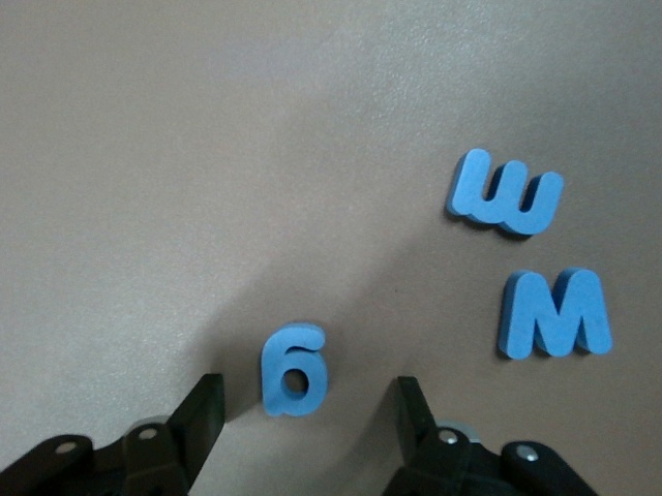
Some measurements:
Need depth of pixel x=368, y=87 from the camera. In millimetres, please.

147

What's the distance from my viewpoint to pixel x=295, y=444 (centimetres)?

15.4

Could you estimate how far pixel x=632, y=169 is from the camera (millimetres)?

149

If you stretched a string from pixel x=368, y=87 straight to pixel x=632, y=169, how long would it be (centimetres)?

10.4

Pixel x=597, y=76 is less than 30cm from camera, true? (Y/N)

Y

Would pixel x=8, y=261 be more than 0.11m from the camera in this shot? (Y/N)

Y

